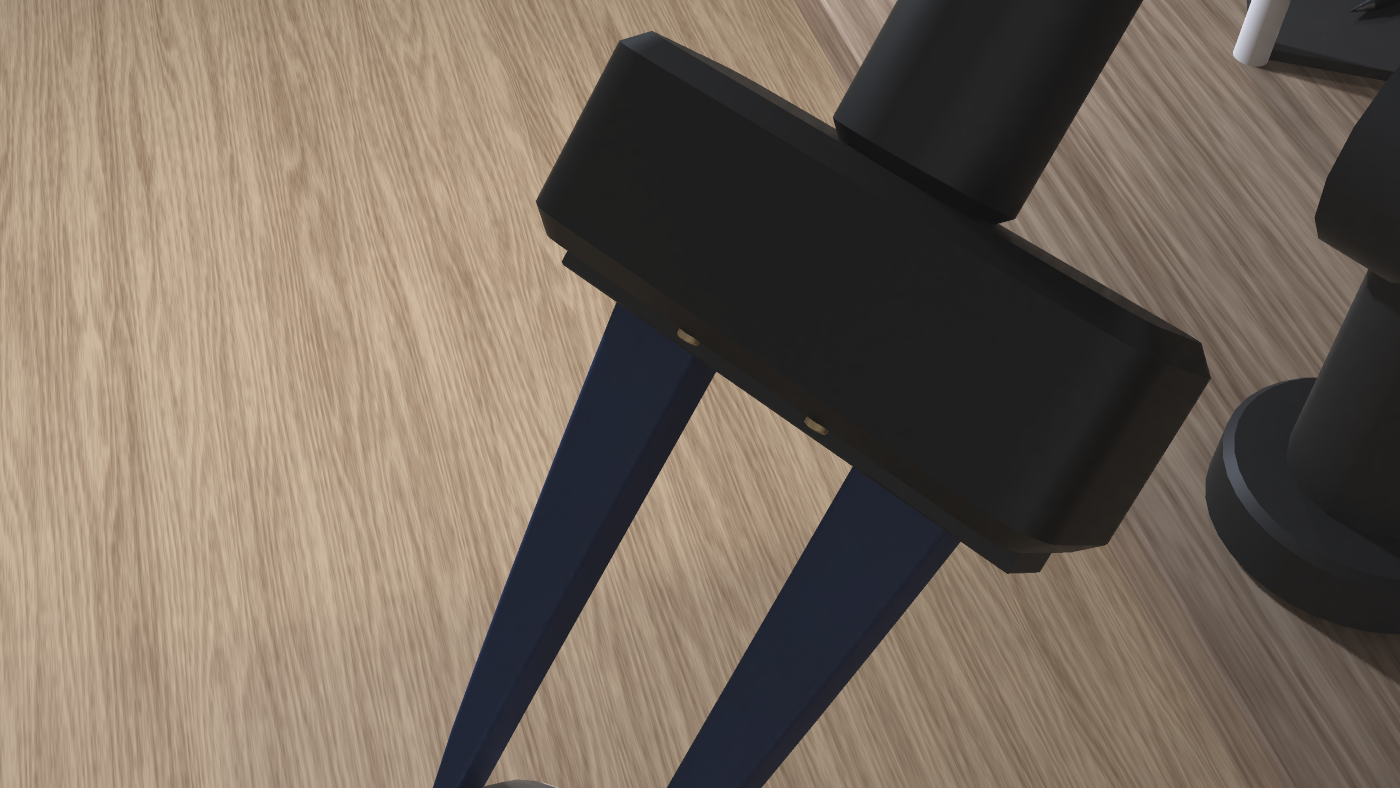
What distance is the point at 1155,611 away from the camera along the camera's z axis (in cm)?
78.7

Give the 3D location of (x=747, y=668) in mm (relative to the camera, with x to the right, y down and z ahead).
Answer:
(10, 55, 355)

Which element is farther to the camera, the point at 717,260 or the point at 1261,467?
the point at 1261,467

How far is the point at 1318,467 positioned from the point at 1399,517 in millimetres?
38

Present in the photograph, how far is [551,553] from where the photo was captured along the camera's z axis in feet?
1.25

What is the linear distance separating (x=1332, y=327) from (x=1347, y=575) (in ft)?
0.68

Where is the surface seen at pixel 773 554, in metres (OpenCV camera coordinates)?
(0.070, 0.152, 1.672)

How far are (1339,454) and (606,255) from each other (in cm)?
48.7

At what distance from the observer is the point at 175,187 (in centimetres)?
197.4

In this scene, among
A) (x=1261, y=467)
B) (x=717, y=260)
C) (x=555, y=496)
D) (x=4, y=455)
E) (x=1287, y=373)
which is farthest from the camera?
(x=4, y=455)

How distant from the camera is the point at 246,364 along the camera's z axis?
178.7 cm

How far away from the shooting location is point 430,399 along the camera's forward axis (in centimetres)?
177.5

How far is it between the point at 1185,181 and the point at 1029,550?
2.345 ft

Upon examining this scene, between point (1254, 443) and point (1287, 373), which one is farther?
point (1287, 373)

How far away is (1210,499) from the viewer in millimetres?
798

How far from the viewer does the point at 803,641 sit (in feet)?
1.15

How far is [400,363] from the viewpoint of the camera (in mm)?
1808

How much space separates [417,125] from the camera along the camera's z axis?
209.7 centimetres

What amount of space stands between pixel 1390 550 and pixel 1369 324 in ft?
0.34

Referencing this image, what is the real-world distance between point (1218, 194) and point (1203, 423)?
18.8cm

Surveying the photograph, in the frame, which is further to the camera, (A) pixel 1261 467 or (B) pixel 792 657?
(A) pixel 1261 467

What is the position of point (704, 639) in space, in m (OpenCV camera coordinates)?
(0.004, 0.222, 1.592)

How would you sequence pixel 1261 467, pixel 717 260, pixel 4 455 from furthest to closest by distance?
pixel 4 455 → pixel 1261 467 → pixel 717 260
